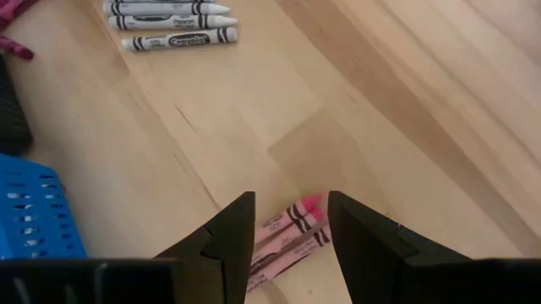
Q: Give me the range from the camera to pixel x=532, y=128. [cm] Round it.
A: roughly 15 centimetres
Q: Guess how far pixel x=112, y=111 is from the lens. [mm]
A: roughly 190 millimetres
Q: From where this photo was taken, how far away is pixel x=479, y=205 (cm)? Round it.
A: roughly 15 centimetres
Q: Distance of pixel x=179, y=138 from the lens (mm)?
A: roughly 180 millimetres
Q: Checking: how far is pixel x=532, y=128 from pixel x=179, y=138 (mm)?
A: roughly 209 millimetres
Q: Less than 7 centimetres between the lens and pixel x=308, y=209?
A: no
